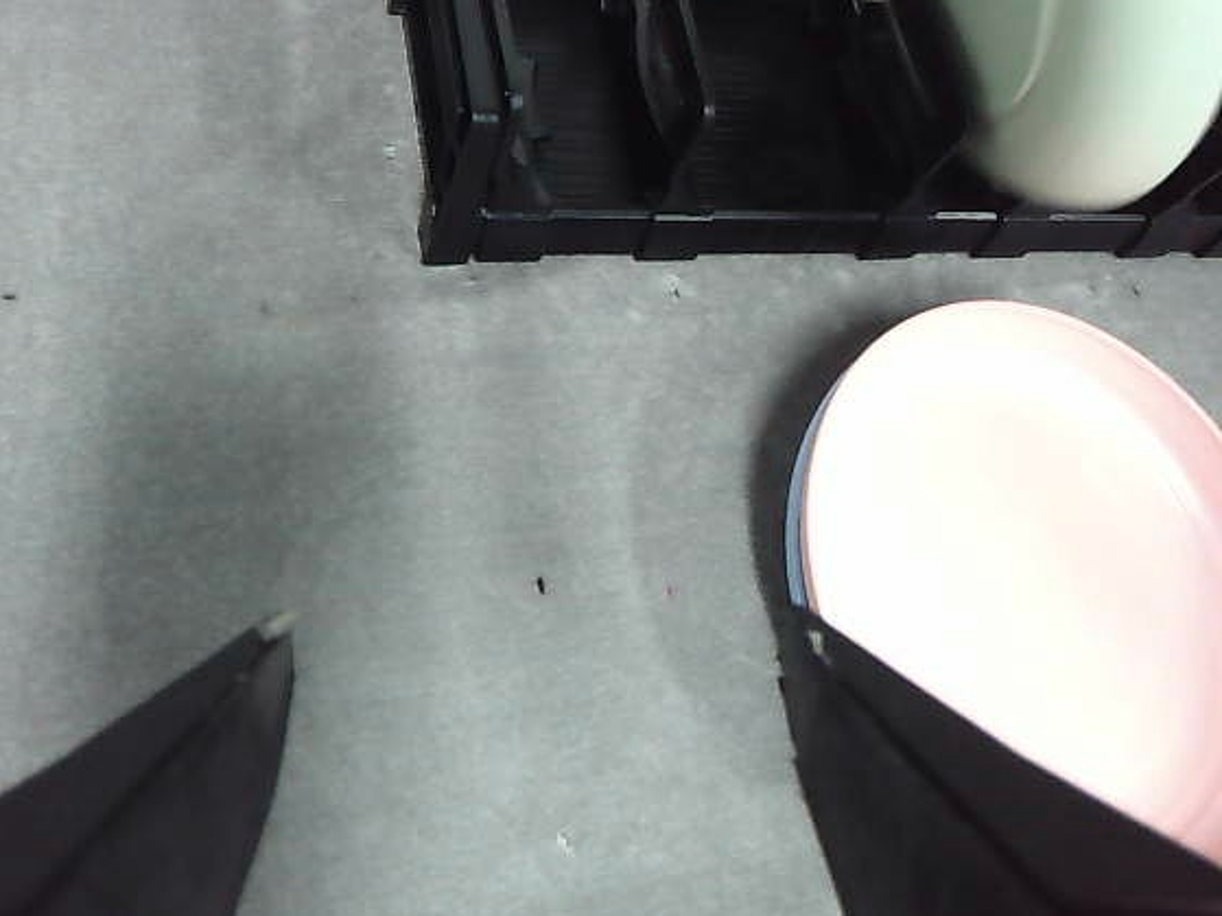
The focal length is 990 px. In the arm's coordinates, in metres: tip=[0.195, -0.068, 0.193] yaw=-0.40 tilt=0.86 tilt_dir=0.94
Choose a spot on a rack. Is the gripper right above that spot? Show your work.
Rack: pixel (545, 165)
Going straight down, the gripper lands at: (383, 790)
Offset right in the image ≈ 0.042 m
Offset up in the image ≈ 0.210 m
Image right, in the arm's axes = (cos(yaw), sin(yaw)) = (cos(-0.40), sin(-0.40)) = (0.921, -0.389)
Image up, in the arm's axes = (-sin(yaw), cos(yaw)) = (0.389, 0.921)
Move = offset right · image right + offset up · image up = 0.042 · (0.921, -0.389) + 0.210 · (0.389, 0.921) = (0.120, 0.177) m
Target = tip + move = (0.195, -0.068) + (0.120, 0.177) = (0.315, 0.109) m
Distance to move = √(0.120² + 0.177²) = 0.214 m
Lined up (within 0.02 m)? 0.214 ≥ 0.02, so no
